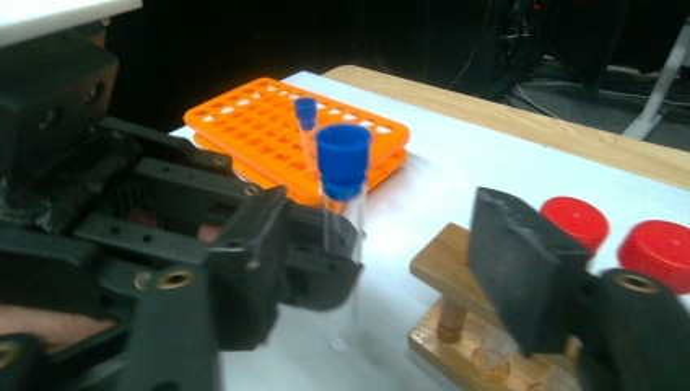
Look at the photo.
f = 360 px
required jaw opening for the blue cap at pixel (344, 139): 1.5 centimetres
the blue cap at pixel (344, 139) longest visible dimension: 2.4 centimetres
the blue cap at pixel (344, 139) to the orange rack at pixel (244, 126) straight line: 29.5 centimetres
